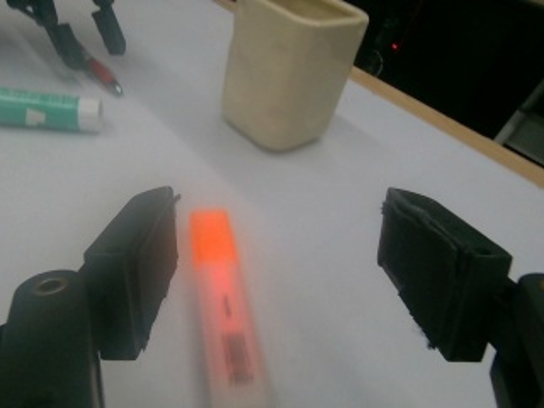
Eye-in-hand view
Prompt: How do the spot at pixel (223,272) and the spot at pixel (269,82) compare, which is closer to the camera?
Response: The spot at pixel (223,272) is closest.

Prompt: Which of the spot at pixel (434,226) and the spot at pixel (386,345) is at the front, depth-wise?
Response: The spot at pixel (434,226), by the look of it.

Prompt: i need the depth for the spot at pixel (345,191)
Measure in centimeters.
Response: That's 29.6 centimetres.

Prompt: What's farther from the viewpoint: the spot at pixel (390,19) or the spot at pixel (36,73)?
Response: Farther: the spot at pixel (390,19)

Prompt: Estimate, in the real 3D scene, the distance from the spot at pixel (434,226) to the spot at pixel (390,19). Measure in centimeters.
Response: Straight line: 197.4 centimetres.

